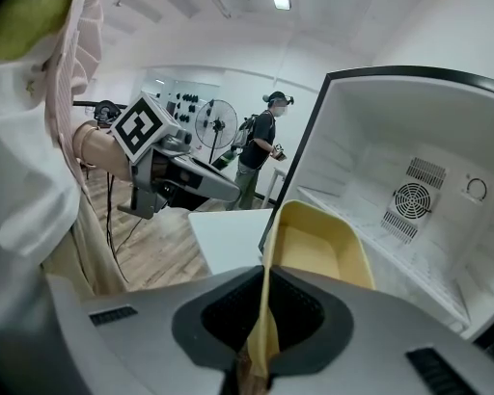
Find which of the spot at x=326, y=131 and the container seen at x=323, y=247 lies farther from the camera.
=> the spot at x=326, y=131
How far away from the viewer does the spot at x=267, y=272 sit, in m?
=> 0.103 metres
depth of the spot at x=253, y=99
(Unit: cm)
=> 227.2 centimetres
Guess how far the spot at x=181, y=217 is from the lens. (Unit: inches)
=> 62.3 inches
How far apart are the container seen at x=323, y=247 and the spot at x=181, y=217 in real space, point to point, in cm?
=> 165.8 centimetres
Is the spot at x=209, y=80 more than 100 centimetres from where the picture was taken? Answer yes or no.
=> yes
